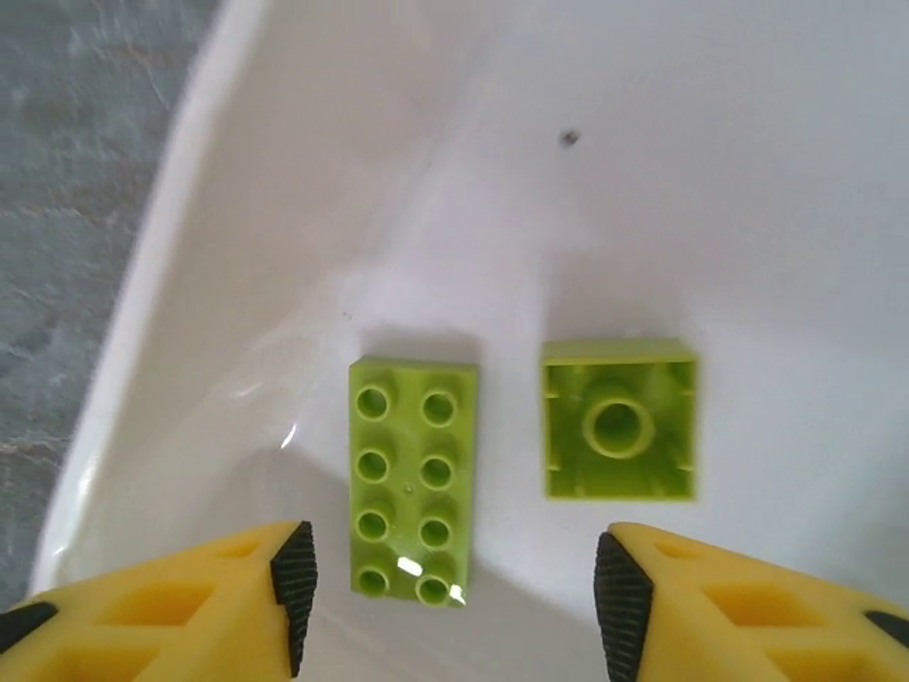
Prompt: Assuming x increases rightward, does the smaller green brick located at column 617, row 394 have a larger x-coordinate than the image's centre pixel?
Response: Yes

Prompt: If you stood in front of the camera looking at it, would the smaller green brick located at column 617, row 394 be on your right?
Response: No

